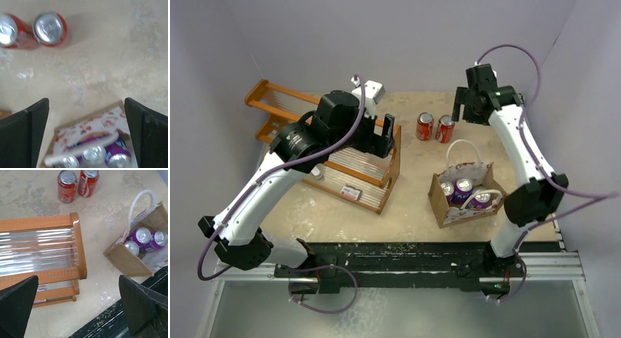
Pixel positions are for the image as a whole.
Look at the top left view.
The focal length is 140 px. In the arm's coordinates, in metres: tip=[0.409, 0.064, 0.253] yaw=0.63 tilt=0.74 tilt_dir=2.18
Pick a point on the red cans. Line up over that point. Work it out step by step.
Red cans: pixel (49, 28)
Where the gripper would land: (86, 78)
Error right in the picture ≈ -0.066 m
Error up in the picture ≈ 0.104 m
Picture right, in the arm's axes = (cos(yaw), sin(yaw)) = (cos(0.63), sin(0.63)) = (0.808, 0.589)
Picture up, in the arm's axes = (-sin(yaw), cos(yaw)) = (-0.589, 0.808)
Move = error right × picture right + error up × picture up = -0.066 × (0.808, 0.589) + 0.104 × (-0.589, 0.808) = (-0.115, 0.045) m
New position = tip + move = (0.409, 0.064) + (-0.115, 0.045) = (0.294, 0.109) m
Length of the move = √((-0.115)² + 0.045²) = 0.123 m
Lined up before the move (within 0.02 m)? 0.123 ≥ 0.02, so no
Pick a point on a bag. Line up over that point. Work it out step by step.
Bag: pixel (92, 122)
Where the gripper would land: (86, 78)
Error right in the picture ≈ 0.013 m
Error up in the picture ≈ -0.101 m
Picture right, in the arm's axes = (cos(yaw), sin(yaw)) = (cos(0.63), sin(0.63)) = (0.808, 0.589)
Picture up, in the arm's axes = (-sin(yaw), cos(yaw)) = (-0.589, 0.808)
Move = error right × picture right + error up × picture up = 0.013 × (0.808, 0.589) + (-0.101) × (-0.589, 0.808) = (0.070, -0.074) m
New position = tip + move = (0.409, 0.064) + (0.070, -0.074) = (0.479, -0.010) m
Length of the move = √(0.070² + (-0.074)²) = 0.102 m
Lined up before the move (within 0.02 m)? 0.102 ≥ 0.02, so no
